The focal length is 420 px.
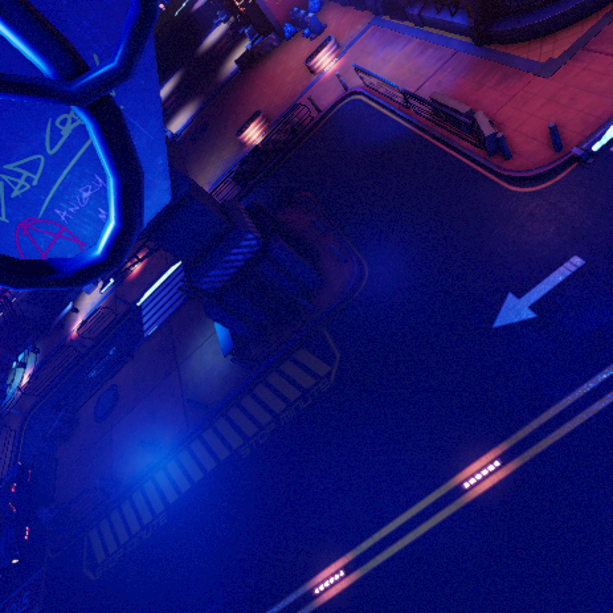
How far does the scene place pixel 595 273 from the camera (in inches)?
428

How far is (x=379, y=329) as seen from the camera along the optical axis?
1444 centimetres

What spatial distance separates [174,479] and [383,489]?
9.56 m

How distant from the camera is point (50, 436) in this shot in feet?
77.9

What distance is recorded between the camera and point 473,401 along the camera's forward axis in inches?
443

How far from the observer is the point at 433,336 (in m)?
13.0

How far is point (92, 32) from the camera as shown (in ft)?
27.3

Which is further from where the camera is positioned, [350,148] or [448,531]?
[350,148]

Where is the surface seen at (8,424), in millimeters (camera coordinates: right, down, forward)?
(-20823, 8333, 30466)

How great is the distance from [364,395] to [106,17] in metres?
11.3

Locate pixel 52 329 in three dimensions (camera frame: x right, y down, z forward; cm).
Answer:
(-1999, 185, 3435)

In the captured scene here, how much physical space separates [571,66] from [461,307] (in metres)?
9.53

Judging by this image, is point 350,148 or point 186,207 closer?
point 186,207

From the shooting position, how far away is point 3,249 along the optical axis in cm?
1017

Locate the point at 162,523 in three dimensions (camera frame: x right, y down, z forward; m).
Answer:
(-5.56, 8.45, 16.45)

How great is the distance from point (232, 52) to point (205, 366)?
110 feet

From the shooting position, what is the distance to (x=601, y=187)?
469 inches

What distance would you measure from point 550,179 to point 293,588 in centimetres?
1451

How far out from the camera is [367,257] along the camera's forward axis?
16.5 m

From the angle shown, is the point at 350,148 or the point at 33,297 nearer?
the point at 350,148

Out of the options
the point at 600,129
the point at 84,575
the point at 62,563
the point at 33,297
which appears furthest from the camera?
the point at 33,297

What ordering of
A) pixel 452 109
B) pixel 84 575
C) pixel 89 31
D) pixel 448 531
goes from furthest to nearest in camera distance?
pixel 84 575, pixel 452 109, pixel 448 531, pixel 89 31

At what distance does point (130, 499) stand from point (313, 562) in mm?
10153
